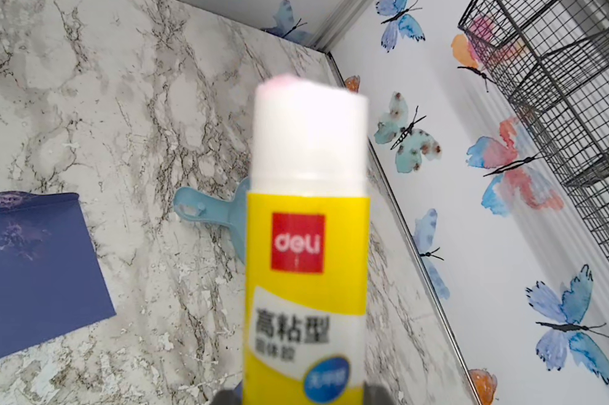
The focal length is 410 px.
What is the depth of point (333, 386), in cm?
6.7
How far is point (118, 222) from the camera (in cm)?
40.5
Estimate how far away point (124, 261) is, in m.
0.39
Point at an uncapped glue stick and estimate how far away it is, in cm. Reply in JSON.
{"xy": [307, 262], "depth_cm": 6.6}
